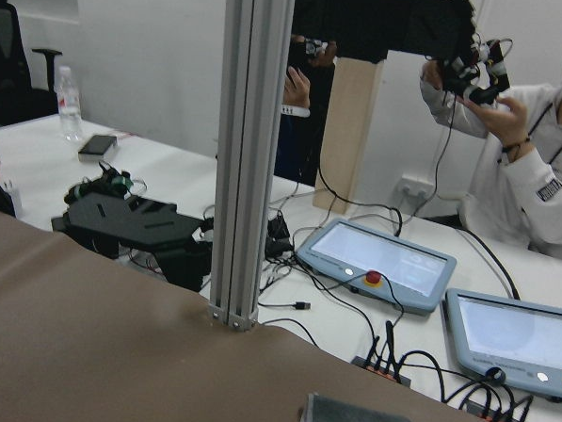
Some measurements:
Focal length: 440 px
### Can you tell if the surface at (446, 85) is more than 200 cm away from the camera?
nope

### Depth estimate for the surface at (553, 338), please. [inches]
about 27.8 in

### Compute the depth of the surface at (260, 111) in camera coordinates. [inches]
about 17.7 in

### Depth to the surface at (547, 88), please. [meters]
about 1.024 m

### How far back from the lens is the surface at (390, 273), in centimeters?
about 81.2 cm

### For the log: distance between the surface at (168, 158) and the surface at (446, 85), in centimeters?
about 65.1 cm

